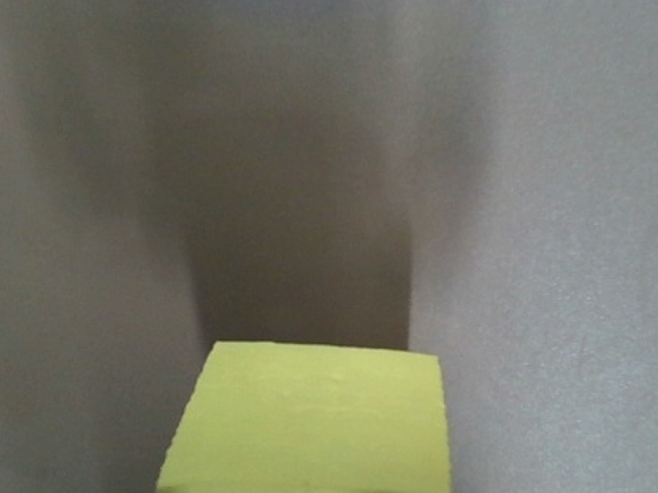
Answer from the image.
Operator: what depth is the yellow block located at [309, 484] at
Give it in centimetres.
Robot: roughly 12.0 cm
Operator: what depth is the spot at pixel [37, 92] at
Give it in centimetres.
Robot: roughly 20.6 cm
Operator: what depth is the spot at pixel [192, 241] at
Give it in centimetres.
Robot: roughly 21.0 cm
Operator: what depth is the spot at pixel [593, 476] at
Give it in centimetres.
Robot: roughly 20.6 cm
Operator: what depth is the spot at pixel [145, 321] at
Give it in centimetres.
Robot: roughly 22.2 cm
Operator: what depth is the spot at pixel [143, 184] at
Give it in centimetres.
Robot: roughly 20.8 cm
